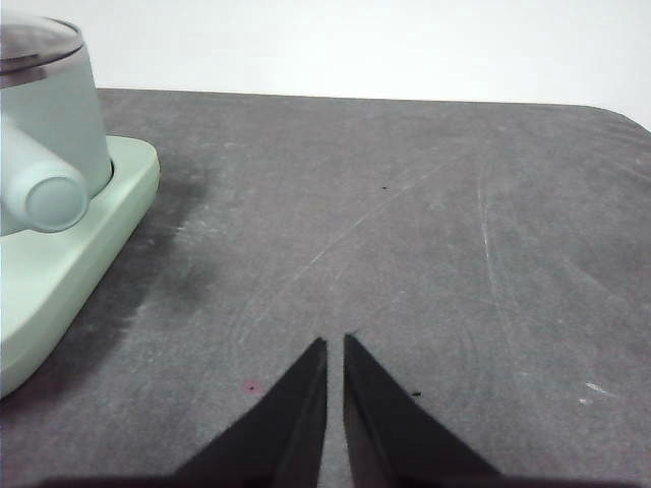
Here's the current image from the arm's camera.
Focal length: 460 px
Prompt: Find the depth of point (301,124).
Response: Looks like 23.1 inches.

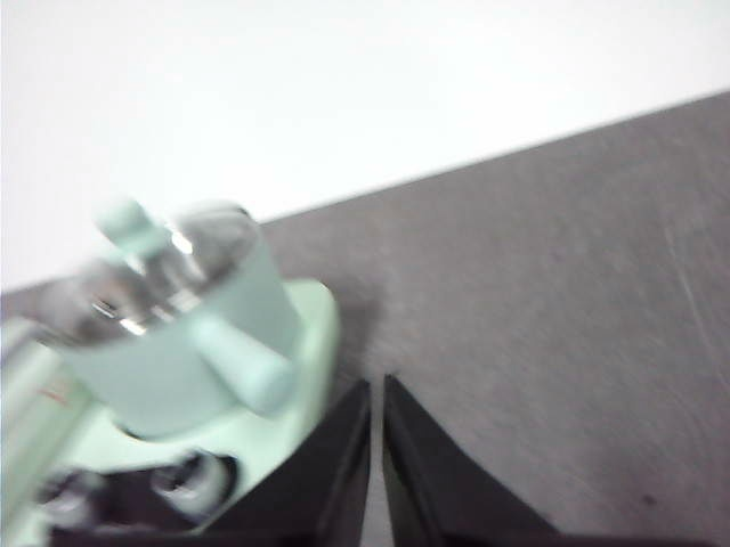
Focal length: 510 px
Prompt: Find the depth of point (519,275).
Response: Looks like 18.4 inches.

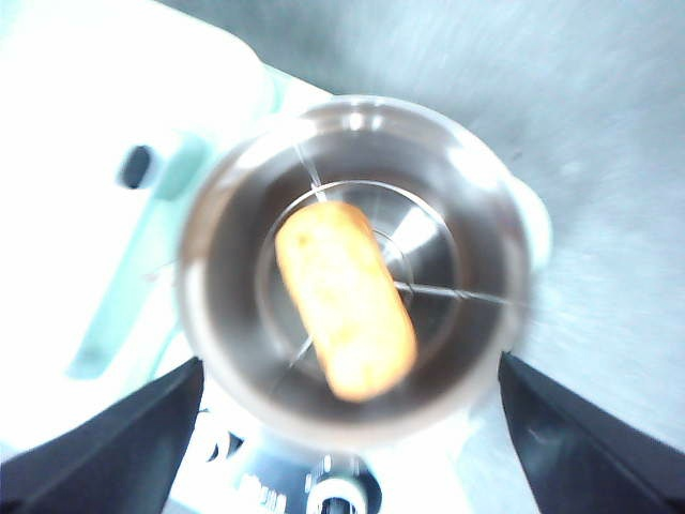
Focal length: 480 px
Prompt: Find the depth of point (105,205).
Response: Looks like 8.6 inches.

